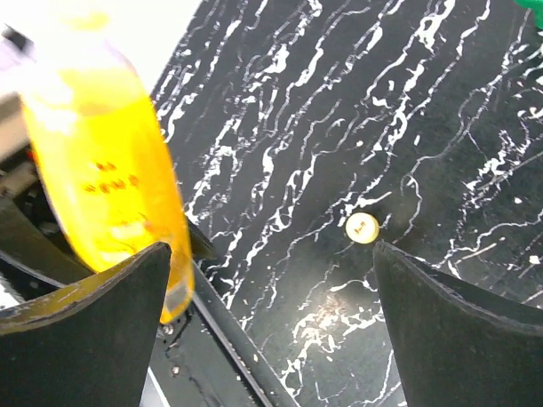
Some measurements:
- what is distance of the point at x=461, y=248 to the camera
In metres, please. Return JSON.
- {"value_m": 0.299}
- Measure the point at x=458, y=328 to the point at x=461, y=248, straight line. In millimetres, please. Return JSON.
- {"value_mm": 252}
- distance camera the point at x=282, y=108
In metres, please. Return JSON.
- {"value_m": 0.446}
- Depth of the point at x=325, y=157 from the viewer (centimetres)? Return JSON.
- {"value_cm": 39.6}
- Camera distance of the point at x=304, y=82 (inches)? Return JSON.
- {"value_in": 17.0}
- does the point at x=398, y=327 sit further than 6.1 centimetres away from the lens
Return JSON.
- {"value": true}
